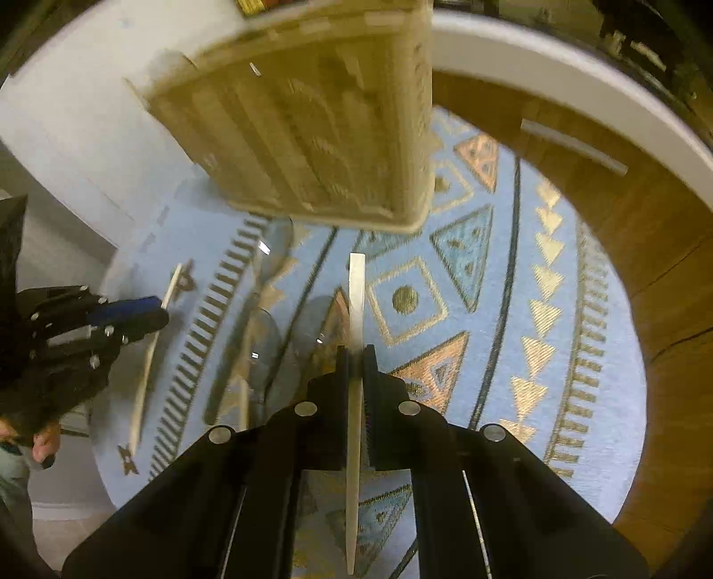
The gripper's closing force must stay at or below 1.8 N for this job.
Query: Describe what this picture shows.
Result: A black gripper holds a thin pale stick over a blue mat with geometric patterns, with spoons and more sticks lying on it, a yellowish basket at the top and another black gripper at the left.
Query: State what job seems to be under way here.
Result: Utensils seem to be getting picked up, perhaps to be sorted into the basket.
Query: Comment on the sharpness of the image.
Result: The image is somewhat soft, with the left side and the top looking blurrier than the middle.
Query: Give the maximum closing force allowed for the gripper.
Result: The maximum closing force allowed is 1.8 N.
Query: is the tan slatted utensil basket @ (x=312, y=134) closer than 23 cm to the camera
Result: Yes
